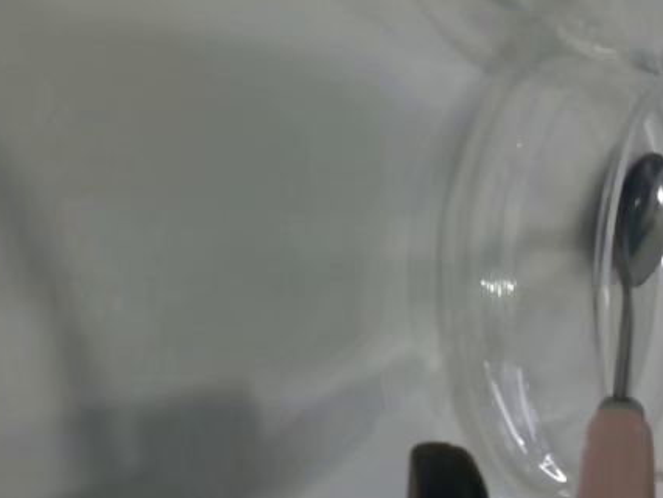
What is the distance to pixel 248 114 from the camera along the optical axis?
0.130 meters

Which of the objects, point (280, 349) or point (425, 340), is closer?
point (280, 349)

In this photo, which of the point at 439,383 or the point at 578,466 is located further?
the point at 578,466

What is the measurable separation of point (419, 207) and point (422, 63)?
2.4 cm

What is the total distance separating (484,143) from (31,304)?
9.6 centimetres

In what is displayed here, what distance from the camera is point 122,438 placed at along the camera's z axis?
0.378 ft

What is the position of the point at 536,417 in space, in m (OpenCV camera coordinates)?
(0.041, 0.034, 0.195)

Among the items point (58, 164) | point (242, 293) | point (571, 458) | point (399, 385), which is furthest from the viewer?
point (571, 458)

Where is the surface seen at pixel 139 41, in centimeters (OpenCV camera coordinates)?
(-2.3, -2.5, 11.6)

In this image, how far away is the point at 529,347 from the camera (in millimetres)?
191

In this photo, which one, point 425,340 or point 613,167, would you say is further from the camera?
point 613,167

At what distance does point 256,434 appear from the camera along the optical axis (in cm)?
13.3

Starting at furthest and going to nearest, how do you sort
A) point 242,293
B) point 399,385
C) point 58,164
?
point 399,385 → point 242,293 → point 58,164

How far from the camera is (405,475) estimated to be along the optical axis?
6.34 inches

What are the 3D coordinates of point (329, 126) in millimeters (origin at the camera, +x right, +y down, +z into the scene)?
(0, -18, 143)

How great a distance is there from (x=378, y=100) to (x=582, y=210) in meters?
0.071

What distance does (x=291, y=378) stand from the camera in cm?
13.9

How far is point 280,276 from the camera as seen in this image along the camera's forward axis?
136 mm

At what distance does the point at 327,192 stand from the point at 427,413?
0.047 metres

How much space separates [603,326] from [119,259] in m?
0.132

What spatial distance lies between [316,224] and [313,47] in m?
0.026

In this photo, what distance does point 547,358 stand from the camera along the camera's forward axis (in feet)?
0.645

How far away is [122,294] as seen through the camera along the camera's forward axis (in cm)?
11.5
